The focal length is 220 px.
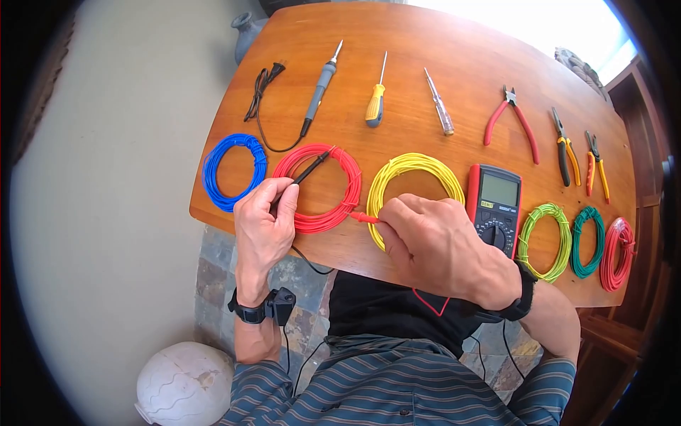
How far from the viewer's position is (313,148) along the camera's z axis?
30.8cm

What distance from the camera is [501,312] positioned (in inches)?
6.35

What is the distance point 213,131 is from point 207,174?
0.102 metres

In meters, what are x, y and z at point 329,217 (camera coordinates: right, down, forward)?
(-0.019, 0.009, 0.299)

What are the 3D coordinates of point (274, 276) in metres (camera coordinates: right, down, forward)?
(-0.370, 0.345, 1.082)

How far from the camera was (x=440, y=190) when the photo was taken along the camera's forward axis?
28.9 cm

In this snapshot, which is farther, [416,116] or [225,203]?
[225,203]

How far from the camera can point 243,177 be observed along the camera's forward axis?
13.93 inches

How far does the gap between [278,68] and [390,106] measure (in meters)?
0.229

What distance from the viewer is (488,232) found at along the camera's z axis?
0.244 metres

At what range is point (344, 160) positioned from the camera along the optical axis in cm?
29.8

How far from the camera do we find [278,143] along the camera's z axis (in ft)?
1.105

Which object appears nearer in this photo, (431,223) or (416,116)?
(431,223)

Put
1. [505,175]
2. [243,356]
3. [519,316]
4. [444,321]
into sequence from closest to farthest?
[519,316], [505,175], [243,356], [444,321]

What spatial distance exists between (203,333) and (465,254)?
5.537 ft

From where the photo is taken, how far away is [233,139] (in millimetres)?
340

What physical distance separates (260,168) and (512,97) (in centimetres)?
45.8

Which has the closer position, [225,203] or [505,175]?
[505,175]

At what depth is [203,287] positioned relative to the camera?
45.69 inches

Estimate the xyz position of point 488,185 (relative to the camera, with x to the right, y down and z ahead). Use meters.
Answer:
(0.194, -0.034, 0.244)

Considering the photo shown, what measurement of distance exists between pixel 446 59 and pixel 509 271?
0.364 metres

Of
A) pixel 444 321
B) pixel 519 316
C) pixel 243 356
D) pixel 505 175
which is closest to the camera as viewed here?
pixel 519 316

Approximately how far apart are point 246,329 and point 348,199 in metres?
0.254
